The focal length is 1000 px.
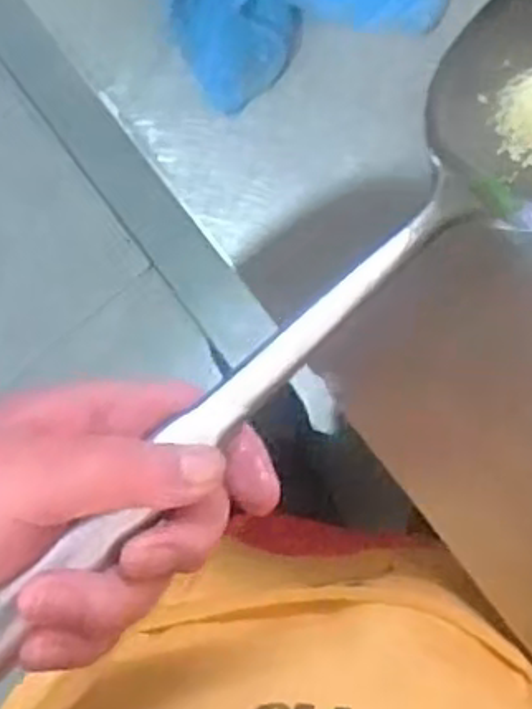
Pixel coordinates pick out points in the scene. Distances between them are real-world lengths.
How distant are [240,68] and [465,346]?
0.450 meters

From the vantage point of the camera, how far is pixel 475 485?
0.865 m

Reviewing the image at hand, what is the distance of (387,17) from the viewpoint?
0.462 m

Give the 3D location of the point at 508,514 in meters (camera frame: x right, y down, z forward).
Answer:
(0.209, 0.137, 0.857)

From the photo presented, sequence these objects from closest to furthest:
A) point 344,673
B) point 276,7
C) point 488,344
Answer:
point 344,673
point 276,7
point 488,344

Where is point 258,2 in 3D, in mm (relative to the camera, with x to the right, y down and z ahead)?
(-3, -164, 457)

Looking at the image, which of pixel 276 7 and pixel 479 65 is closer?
pixel 479 65

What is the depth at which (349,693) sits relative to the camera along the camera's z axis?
0.347 meters

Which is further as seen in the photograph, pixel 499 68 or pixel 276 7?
pixel 276 7

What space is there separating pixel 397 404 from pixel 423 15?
0.467 meters

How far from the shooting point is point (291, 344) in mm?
352

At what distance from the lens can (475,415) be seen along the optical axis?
860mm

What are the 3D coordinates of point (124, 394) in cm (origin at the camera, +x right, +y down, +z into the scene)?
(-5.1, 1.4, 37.1)

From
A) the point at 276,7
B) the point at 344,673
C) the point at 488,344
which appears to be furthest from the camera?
the point at 488,344

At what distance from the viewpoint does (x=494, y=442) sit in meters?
0.857

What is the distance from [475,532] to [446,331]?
0.176 m

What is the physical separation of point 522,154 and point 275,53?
13.7 centimetres

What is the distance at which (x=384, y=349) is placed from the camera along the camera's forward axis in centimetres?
87.3

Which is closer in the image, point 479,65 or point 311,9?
point 479,65

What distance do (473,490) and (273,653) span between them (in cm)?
49.9

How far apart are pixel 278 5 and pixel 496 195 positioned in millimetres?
145

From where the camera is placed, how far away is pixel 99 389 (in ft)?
1.210

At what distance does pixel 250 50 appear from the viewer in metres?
0.465
